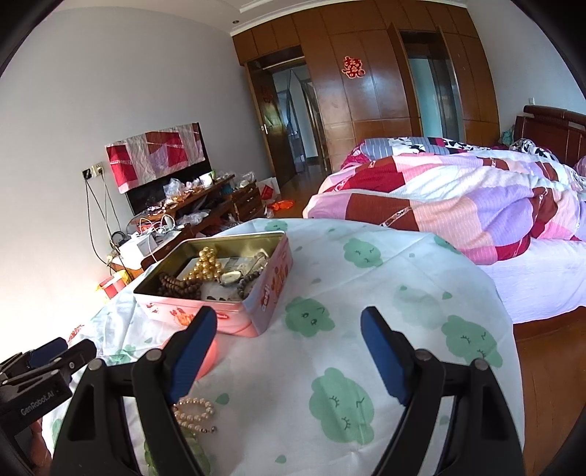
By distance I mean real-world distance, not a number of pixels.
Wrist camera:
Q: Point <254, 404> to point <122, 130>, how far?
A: 1898 millimetres.
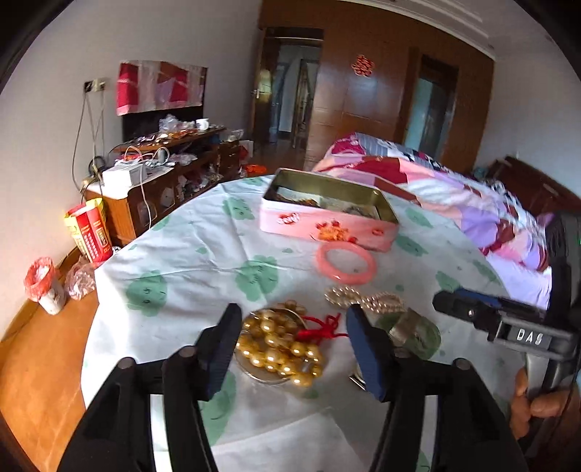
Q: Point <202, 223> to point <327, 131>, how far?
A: 3096 millimetres.
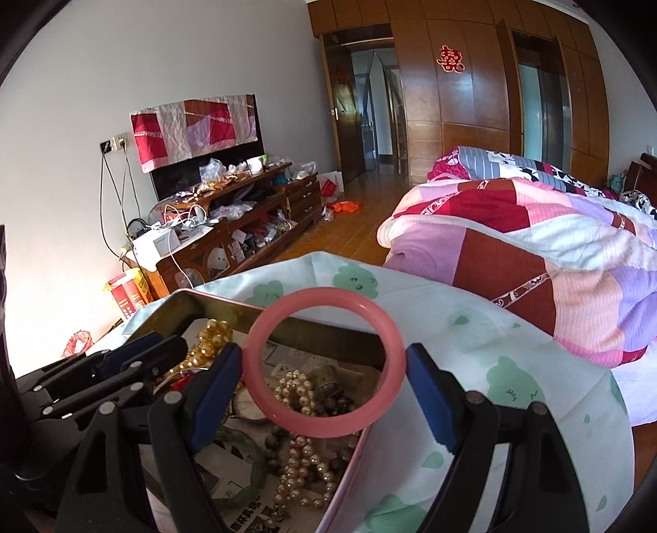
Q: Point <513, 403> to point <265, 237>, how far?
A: 1560 millimetres.
